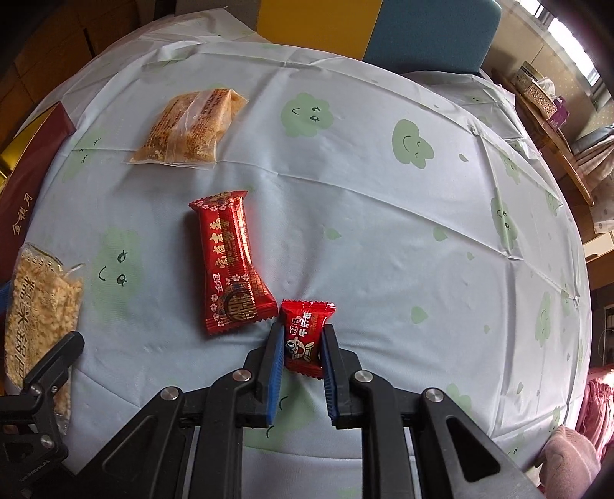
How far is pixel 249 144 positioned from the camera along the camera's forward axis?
0.15 m

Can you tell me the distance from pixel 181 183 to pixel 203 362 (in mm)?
115

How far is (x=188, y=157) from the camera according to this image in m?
0.13

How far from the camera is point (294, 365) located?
0.358ft

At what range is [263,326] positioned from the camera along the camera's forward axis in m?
0.12

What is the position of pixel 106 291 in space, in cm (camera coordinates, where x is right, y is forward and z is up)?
(-12.3, 11.1, -1.5)

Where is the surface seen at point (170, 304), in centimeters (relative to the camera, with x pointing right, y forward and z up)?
(-7.3, 11.6, -2.1)

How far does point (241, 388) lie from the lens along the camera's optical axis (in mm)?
71

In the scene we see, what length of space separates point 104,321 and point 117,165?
0.12 m

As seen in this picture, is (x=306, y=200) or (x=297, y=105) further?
(x=297, y=105)

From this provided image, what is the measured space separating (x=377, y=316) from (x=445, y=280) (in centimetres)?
6.2

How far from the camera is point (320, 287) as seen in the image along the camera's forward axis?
0.13 metres

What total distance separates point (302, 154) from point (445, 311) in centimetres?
14.9

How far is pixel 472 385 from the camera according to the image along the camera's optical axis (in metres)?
0.12

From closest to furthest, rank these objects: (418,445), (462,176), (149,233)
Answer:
(418,445) < (149,233) < (462,176)

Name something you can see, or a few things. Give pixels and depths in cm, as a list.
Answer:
- small red foil-wrapped candy (305,332): 11.1 cm

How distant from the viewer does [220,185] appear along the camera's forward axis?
141 millimetres

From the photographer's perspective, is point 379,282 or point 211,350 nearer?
point 211,350
